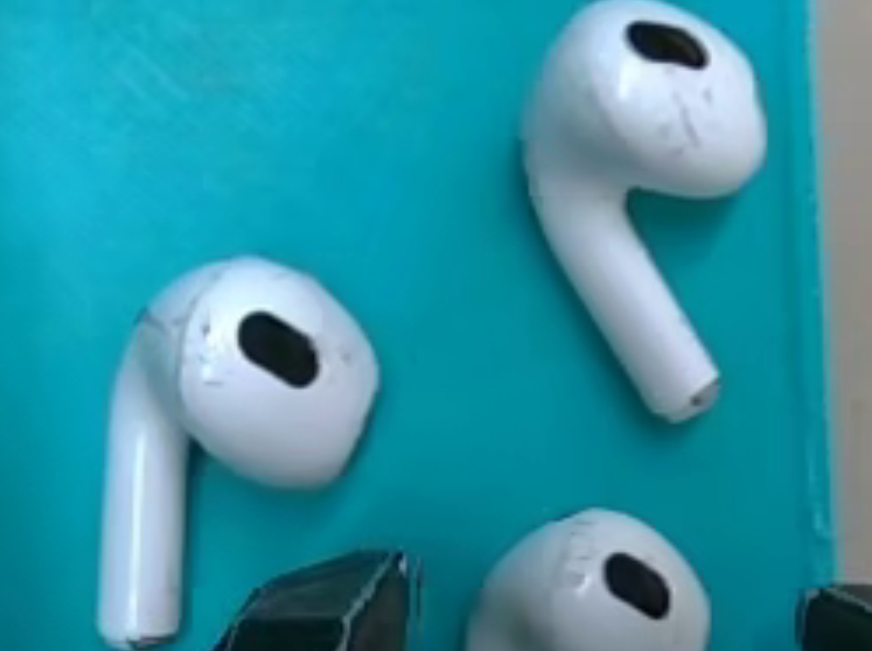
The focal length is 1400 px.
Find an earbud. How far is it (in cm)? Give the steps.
Pixel: (243, 365)
Opposite edges: (101, 528), (334, 301)
Size in pixels = sqrt((334 - 101)^2 + (528 - 301)^2) = 325 px
Physical size ≈ 2.4 cm
Depth = focal length * physical size / size in pixels = 1400 * 2.4 / 325 = 10.3 cm
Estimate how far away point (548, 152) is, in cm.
10.3
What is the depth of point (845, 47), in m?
0.111
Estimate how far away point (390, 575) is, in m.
0.100
